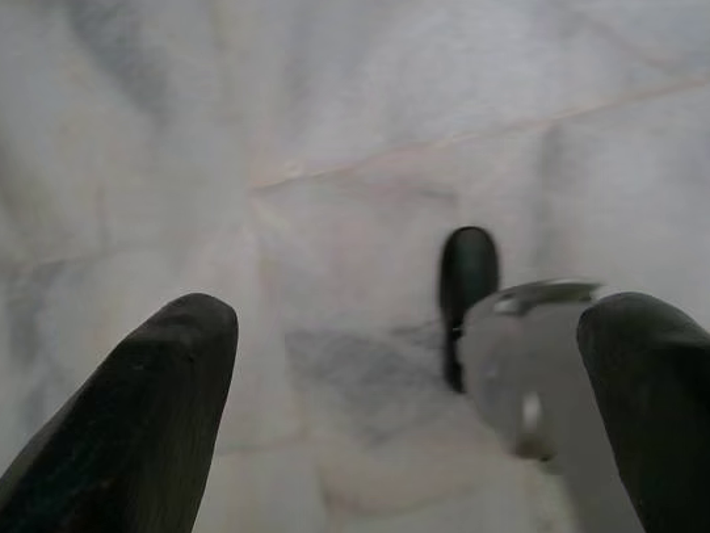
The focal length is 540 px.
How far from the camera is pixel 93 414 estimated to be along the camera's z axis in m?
0.061

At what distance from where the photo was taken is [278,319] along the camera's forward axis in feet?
2.067

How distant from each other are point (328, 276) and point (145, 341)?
1.797 feet

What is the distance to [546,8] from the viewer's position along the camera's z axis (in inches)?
23.55

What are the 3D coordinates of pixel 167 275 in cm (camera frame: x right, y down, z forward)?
(-22.3, 1.0, 63.9)

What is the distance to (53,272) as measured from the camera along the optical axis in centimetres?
65.3

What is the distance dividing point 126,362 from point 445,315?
560mm

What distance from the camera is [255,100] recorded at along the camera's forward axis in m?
0.624

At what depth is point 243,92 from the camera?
24.58 inches

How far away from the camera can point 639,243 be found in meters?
0.593

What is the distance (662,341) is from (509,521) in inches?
24.83

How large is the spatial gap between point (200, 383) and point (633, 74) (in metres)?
0.655

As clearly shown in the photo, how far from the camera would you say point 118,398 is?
0.208ft

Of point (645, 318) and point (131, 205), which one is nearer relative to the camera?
point (645, 318)

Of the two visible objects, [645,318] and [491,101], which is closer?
[645,318]

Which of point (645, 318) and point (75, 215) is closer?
point (645, 318)

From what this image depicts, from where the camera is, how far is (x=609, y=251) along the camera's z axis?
0.595 metres

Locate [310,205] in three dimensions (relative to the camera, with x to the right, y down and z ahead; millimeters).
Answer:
(-52, -70, 623)

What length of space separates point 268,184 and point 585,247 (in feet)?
1.219

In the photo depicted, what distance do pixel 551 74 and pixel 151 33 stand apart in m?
0.461

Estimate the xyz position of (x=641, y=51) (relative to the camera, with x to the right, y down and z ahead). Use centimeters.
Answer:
(32.0, -24.0, 59.1)
